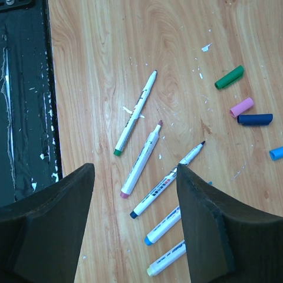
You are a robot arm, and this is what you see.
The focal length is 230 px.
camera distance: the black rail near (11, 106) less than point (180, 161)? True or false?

False.

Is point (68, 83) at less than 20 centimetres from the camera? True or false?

False.

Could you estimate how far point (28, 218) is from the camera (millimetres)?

67

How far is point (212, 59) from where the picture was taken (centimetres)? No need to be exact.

32

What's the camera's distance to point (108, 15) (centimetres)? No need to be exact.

35

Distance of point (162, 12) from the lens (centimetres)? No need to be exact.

34

